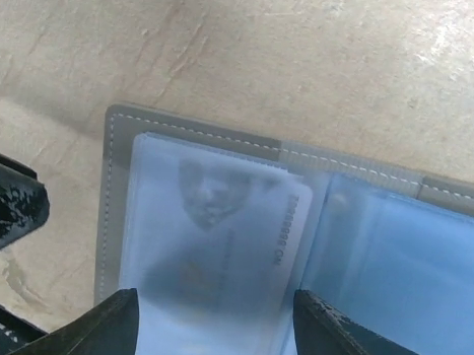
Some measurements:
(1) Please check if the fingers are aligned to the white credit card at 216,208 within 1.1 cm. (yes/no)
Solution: no
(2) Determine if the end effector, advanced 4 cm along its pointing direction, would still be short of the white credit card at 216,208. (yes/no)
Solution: no
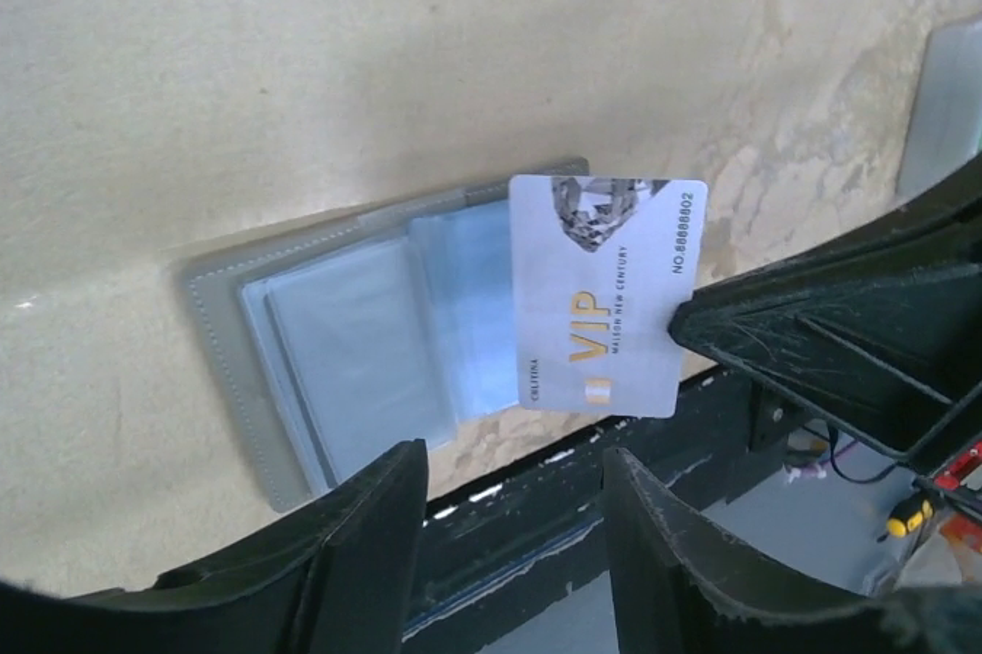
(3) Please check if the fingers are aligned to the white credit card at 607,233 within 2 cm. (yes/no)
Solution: no
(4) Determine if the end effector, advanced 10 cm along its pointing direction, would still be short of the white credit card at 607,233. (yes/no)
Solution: no
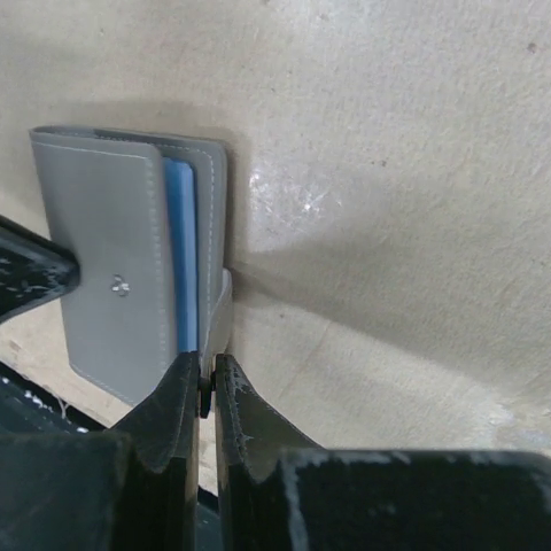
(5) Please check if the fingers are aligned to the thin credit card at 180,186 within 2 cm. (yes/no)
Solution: no
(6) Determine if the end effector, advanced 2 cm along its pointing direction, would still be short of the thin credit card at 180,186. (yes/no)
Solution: yes
